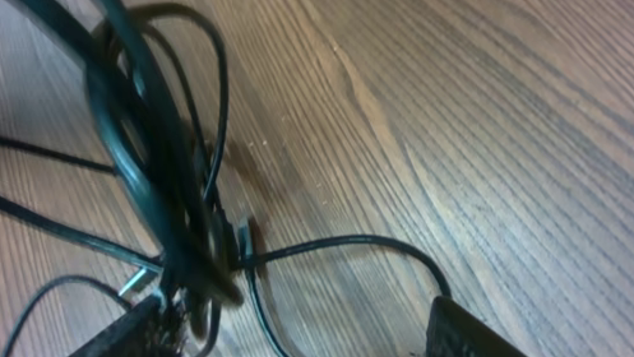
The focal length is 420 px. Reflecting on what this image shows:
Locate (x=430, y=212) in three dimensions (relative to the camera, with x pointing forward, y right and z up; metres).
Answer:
(0.264, 0.072, -0.021)

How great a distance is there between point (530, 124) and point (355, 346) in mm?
176

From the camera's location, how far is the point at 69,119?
0.36 meters

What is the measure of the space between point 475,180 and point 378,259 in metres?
0.08

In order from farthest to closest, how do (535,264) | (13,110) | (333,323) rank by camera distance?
(13,110), (333,323), (535,264)

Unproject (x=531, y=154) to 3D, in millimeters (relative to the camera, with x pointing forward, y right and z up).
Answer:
(256, 132, 15)

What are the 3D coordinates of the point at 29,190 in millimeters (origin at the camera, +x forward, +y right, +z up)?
(354, -250, -11)

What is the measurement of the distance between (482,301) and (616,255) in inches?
3.02

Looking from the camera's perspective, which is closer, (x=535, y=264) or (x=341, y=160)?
(x=535, y=264)

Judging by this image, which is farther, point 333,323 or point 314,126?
point 314,126

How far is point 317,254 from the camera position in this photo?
275 millimetres

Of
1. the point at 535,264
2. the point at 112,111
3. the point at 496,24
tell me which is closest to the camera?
the point at 112,111

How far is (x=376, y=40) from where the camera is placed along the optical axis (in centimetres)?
30.3

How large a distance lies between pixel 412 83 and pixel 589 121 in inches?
4.36

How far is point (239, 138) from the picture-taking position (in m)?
0.31

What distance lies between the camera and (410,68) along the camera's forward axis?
291mm

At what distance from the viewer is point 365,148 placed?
285 millimetres

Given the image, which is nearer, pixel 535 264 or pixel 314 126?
pixel 535 264

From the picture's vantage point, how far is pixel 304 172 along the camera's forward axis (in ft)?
0.96

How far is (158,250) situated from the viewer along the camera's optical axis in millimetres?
307

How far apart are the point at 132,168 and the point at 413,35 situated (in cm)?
26.1

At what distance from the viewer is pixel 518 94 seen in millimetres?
267

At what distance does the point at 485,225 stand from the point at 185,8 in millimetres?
303
